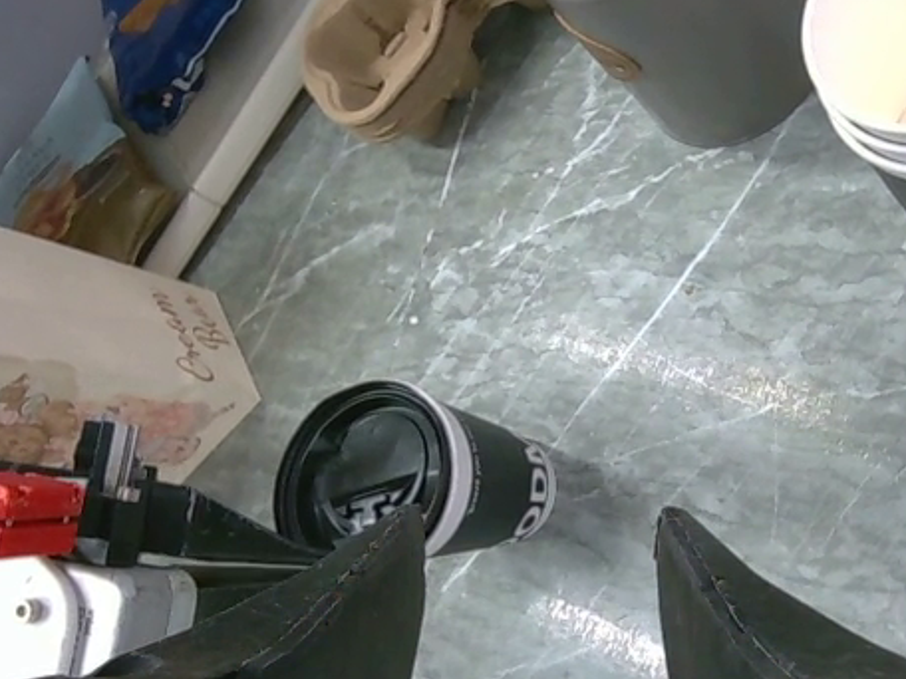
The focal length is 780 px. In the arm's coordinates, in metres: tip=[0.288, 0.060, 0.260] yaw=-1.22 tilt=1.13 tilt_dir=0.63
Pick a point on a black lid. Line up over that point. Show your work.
Black lid: at (366, 453)
Going straight down, the gripper lands at: (837, 547)
Gap right in the picture: about -0.191 m
Gap up in the picture: about 0.043 m
Picture right, in the arm's axes = (cos(yaw), sin(yaw)) = (cos(-1.22), sin(-1.22)) = (0.344, -0.939)
Picture up, in the arm's axes = (-sin(yaw), cos(yaw)) = (0.939, 0.344)
Move = gap right * picture right + gap up * picture up = -0.191 * (0.344, -0.939) + 0.043 * (0.939, 0.344) = (-0.025, 0.194) m
Target = tip + move = (0.288, 0.060) + (-0.025, 0.194) = (0.263, 0.254) m
Distance to move = sqrt((-0.025)^2 + 0.194^2) = 0.196 m
Lined up already (within 0.02 m)? 0.196 >= 0.02, so no
